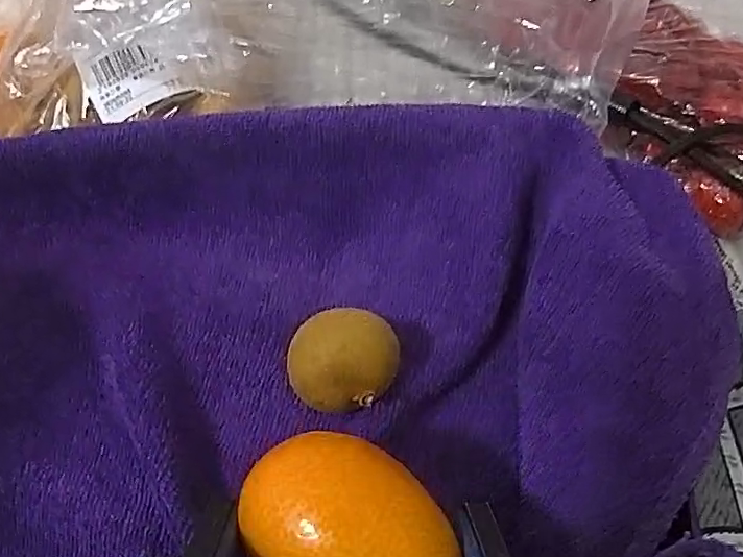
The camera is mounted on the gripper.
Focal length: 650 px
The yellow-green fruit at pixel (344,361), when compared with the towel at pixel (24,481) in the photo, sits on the right.
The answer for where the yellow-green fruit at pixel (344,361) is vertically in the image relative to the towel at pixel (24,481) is up.
